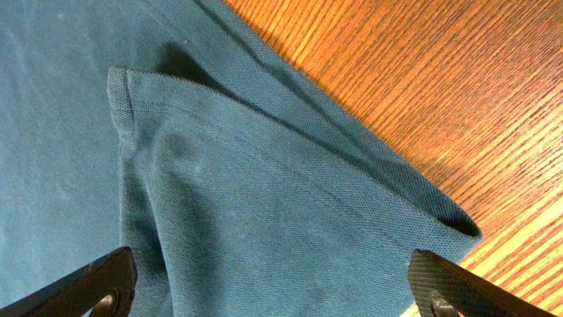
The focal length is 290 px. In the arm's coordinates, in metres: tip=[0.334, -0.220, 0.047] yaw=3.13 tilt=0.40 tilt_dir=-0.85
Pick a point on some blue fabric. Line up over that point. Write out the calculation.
Blue fabric: pixel (276, 214)
Going straight down, the gripper lands at: (308, 210)
Offset right in the picture ≈ -0.017 m
Offset up in the picture ≈ -0.004 m
Picture right, in the arm's axes = (cos(yaw), sin(yaw)) = (cos(3.13), sin(3.13)) = (-1.000, 0.012)
Picture up, in the arm's axes = (-sin(yaw), cos(yaw)) = (-0.012, -1.000)
Move = offset right · picture right + offset up · picture up = -0.017 · (-1.000, 0.012) + (-0.004) · (-0.012, -1.000) = (0.017, 0.004) m
Target = tip + move = (0.334, -0.220) + (0.017, 0.004) = (0.351, -0.216) m
Length of the move = √(0.017² + 0.004²) = 0.017 m
Lined up before the move (within 0.02 m)? 0.017 < 0.02, so yes
